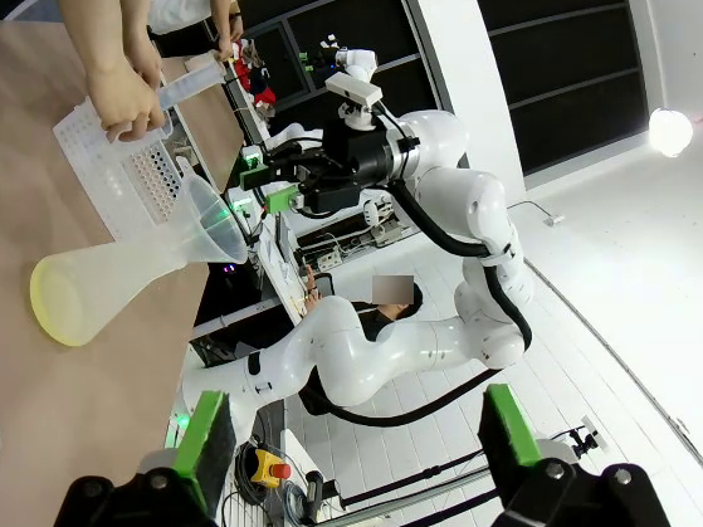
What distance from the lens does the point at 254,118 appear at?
3.783 m

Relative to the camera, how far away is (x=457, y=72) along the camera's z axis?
4.405m

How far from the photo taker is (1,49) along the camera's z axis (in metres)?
0.421

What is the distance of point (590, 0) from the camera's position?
13.888ft

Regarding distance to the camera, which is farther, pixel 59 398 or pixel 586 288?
pixel 586 288

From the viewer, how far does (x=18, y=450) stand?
0.943 ft

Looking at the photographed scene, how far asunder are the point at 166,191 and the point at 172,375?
350 mm

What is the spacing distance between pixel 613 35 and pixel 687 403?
4.446m

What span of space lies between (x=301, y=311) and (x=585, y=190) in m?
4.000

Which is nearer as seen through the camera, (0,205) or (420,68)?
(0,205)

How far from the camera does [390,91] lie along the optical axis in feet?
15.314

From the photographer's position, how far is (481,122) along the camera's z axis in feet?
15.423

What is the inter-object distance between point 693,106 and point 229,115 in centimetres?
513.8

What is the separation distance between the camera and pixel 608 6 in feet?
13.989

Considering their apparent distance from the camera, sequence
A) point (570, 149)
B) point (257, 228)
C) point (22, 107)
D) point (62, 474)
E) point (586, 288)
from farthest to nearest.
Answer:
point (570, 149) > point (586, 288) > point (257, 228) > point (22, 107) > point (62, 474)

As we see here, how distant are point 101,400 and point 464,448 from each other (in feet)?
9.170

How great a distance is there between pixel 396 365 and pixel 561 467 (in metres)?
0.769

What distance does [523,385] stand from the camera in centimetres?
303.8

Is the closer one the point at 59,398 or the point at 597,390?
the point at 59,398

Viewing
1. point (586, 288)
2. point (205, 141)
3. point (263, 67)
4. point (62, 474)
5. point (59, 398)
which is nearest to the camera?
point (62, 474)

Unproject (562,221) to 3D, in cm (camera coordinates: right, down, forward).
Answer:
(222.1, -44.4, 443.0)

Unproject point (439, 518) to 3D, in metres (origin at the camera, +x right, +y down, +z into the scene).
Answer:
(0.139, 0.407, 0.638)

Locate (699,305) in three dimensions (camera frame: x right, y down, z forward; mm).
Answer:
(2750, 316, 2840)
